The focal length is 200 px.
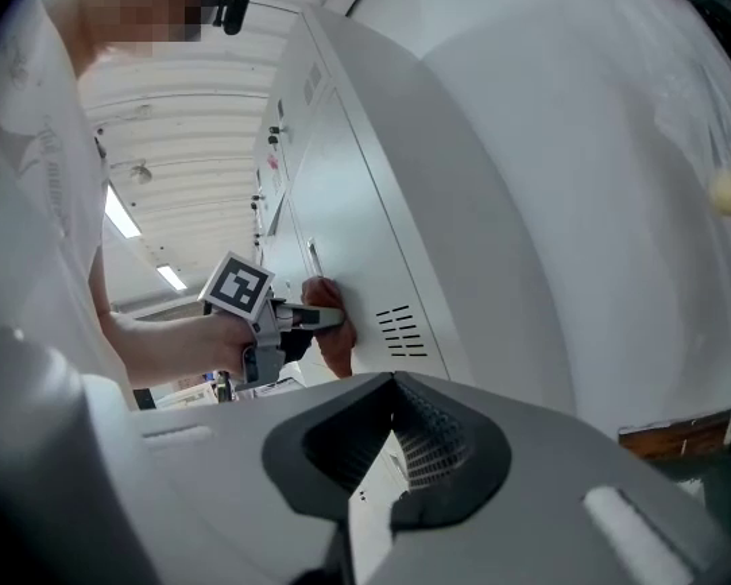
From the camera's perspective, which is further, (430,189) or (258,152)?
(258,152)

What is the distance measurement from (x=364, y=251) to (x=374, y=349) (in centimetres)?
14.1

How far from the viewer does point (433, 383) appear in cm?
9.0

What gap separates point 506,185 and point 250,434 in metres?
0.572

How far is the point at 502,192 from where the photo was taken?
0.361m

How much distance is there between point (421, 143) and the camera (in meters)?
0.215

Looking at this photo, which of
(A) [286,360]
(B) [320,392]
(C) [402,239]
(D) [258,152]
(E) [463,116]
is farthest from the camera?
(D) [258,152]

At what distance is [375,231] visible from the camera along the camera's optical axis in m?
0.217

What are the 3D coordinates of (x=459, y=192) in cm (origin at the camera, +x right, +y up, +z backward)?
(12.2, 13.3, -23.2)

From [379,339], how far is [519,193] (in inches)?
17.92

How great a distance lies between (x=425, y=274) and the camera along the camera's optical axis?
176 millimetres

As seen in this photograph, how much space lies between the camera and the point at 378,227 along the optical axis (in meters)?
0.212

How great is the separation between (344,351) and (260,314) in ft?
0.431

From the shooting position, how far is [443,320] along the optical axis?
17.3 centimetres

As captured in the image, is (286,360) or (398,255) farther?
(286,360)

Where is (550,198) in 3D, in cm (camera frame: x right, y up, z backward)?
(40.5, 20.3, -31.1)

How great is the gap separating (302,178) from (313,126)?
0.102 metres

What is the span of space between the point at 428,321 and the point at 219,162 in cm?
248.8

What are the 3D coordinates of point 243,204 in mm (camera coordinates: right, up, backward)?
(-1643, 1126, -2391)

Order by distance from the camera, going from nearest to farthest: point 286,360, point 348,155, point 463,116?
point 348,155 < point 286,360 < point 463,116

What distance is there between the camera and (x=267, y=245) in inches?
31.90

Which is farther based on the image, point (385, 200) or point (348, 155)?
point (348, 155)

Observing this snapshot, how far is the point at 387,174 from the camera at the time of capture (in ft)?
0.587
